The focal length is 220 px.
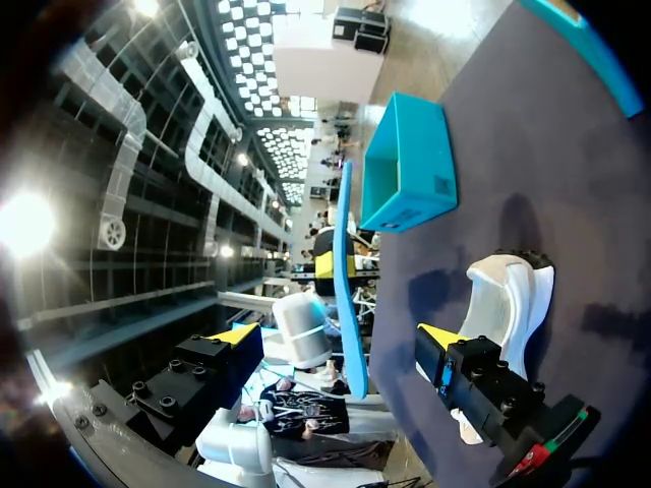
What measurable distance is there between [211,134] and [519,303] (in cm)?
740.1

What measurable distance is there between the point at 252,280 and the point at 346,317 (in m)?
8.327

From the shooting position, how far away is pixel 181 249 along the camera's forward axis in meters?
5.038

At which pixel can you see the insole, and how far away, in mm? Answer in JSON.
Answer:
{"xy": [346, 296], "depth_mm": 197}

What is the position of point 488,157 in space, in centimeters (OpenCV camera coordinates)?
(27.3, -17.1, 29.7)

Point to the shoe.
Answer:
(504, 296)

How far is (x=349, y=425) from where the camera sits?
112.3 cm

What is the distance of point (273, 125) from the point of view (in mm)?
6619

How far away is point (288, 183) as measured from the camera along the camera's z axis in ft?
25.427

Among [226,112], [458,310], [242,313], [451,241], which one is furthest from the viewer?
[242,313]

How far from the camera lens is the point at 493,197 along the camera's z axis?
29.4 cm

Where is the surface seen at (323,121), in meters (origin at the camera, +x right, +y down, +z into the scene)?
(-0.554, -4.456, 6.461)

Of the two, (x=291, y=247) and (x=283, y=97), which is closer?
(x=283, y=97)

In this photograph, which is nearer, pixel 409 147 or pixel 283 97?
pixel 409 147

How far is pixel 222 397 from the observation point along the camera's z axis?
5.9 centimetres

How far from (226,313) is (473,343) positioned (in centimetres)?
829.7

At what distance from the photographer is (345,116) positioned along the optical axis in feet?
20.321

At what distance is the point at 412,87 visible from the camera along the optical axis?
228.9cm

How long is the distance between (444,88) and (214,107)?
20.498 ft
